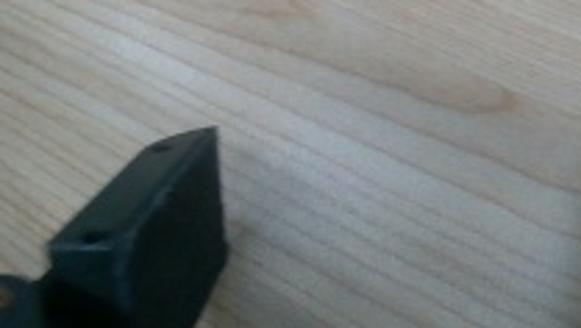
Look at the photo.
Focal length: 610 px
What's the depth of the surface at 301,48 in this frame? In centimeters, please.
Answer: 12.5 cm
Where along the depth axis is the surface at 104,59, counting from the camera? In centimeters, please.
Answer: 12.9 cm
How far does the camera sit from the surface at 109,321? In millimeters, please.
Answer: 68 mm
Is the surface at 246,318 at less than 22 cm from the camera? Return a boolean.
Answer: True
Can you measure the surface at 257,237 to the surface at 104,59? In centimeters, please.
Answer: 5.2 cm
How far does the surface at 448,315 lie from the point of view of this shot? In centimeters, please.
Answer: 9.7 cm
